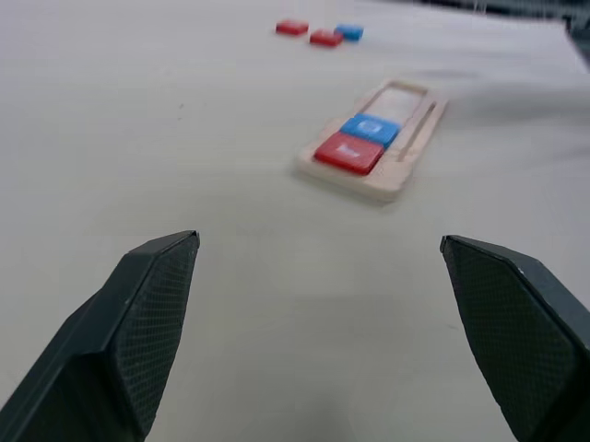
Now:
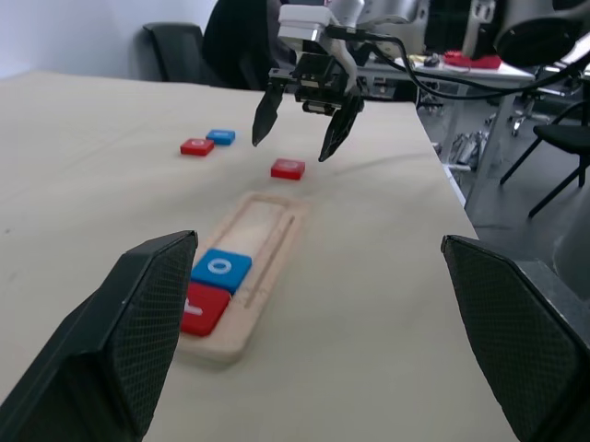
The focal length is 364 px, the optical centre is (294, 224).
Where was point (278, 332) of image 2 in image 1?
[431, 187]
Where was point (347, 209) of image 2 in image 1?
[492, 101]
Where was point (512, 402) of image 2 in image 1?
on the gripper
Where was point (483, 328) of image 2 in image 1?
on the gripper
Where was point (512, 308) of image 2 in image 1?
on the gripper
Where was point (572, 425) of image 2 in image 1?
on the gripper
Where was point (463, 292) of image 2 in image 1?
on the gripper
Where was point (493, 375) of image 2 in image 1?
on the gripper
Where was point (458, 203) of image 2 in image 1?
out of view
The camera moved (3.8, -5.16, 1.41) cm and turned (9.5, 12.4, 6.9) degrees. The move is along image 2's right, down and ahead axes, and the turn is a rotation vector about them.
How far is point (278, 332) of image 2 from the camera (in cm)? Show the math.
Match in image 1: (431, 187)
Lens distortion: small
Corrected for the turn = (431, 187) rotated by (-9.5, -12.4, -6.9) degrees = (345, 237)
Shift in y = 237 − 332 = -95 px
Pixels from centre = 237 − 224 = 13 px
Depth = (focal length × move down − pixels from centre × move ahead) ÷ shift = (364 × (-5.16) − 13 × 1.41) ÷ (-95) = (-1878.24 − 18.33) ÷ (-95) = -1896.57 ÷ (-95) = 20.0 cm
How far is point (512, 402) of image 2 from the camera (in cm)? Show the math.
Match in image 1: it moves with the camera, so can't triangulate
Estimated depth ≈ 7.1 cm
